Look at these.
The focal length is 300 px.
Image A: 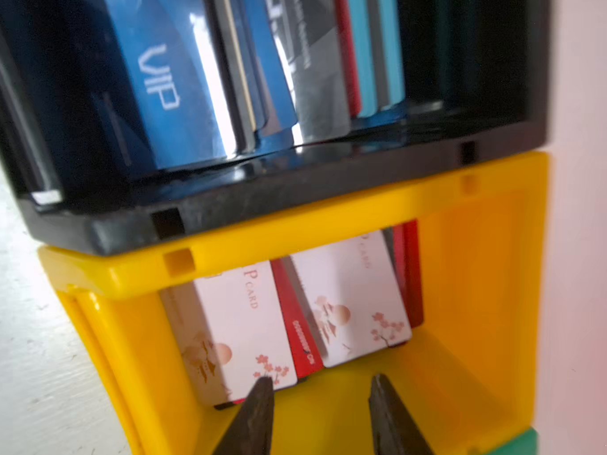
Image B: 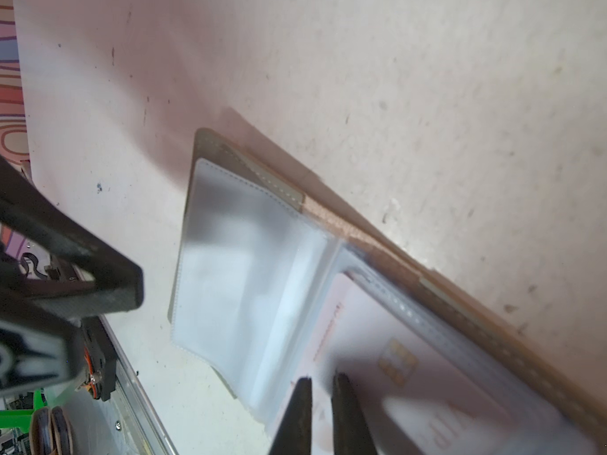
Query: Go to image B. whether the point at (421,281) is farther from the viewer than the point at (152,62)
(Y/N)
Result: N
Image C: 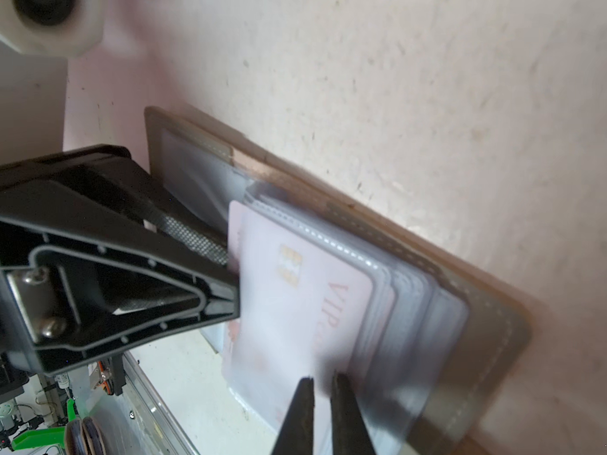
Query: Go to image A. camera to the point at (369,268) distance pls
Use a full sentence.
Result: Along the camera's viewing axis, the point at (369,268) is 6.1 in out.
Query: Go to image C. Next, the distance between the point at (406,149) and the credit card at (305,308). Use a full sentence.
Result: Measured point to point, the point at (406,149) and the credit card at (305,308) are 2.1 in apart.
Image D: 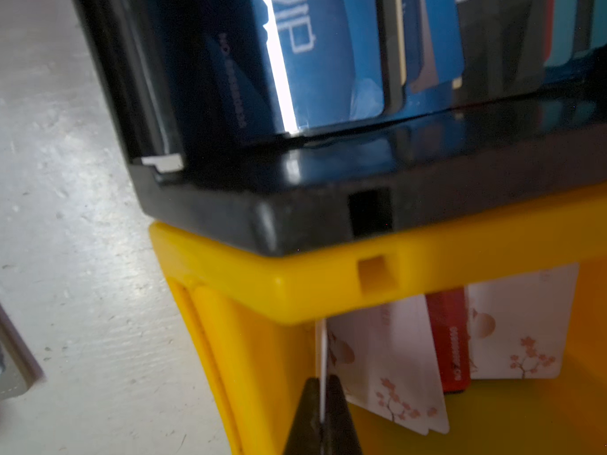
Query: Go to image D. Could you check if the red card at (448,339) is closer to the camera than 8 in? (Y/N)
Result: Y
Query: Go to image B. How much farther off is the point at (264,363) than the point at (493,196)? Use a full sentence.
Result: The distance from the camera to the point at (264,363) exceeds that to the point at (493,196) by 2.4 in.
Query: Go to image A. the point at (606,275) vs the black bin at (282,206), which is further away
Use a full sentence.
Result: Of the two, the point at (606,275) and the black bin at (282,206), the farther is the point at (606,275).
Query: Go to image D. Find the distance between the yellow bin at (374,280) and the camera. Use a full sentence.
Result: The distance from the camera to the yellow bin at (374,280) is 1.9 in.
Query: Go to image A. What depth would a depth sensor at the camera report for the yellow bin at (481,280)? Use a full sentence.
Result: In camera coordinates, the yellow bin at (481,280) has a depth of 5.2 in.
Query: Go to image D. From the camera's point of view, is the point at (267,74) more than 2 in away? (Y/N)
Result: Y
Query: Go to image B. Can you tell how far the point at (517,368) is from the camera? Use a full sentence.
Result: In camera coordinates, the point at (517,368) has a depth of 2.7 in.
